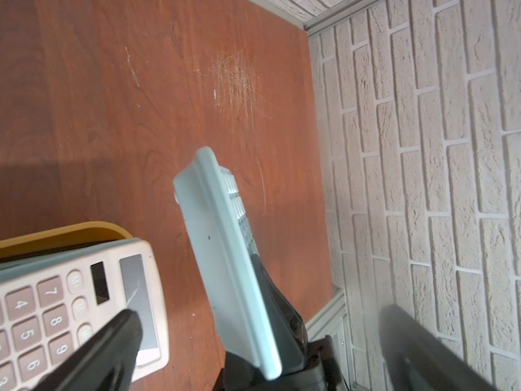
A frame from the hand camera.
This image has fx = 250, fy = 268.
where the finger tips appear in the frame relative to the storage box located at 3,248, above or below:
below
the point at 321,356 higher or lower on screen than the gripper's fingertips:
lower
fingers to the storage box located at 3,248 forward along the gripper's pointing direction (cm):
9.8
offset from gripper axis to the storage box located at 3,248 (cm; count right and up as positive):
-21.3, -5.8
